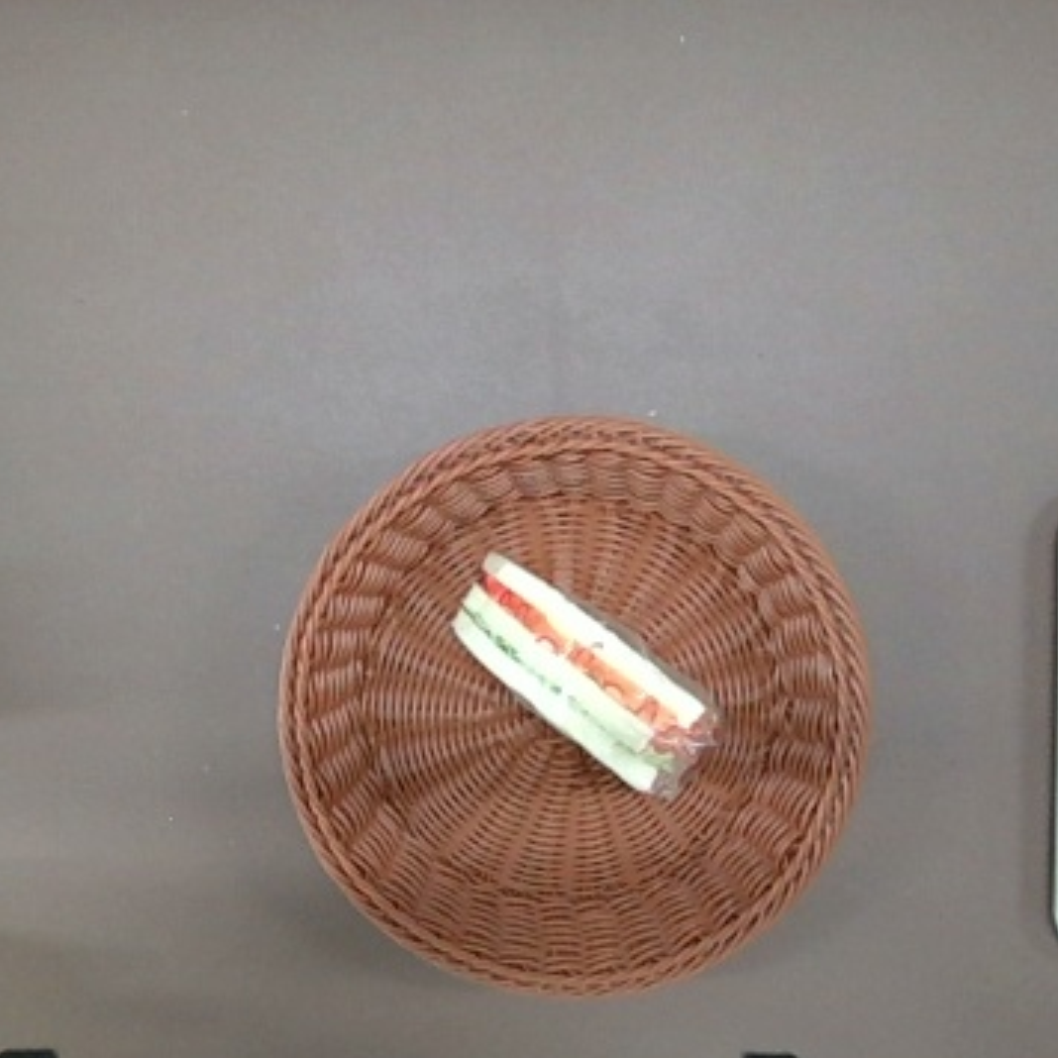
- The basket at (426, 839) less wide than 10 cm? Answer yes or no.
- no
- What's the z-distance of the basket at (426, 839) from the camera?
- Roughly 24.7 in.
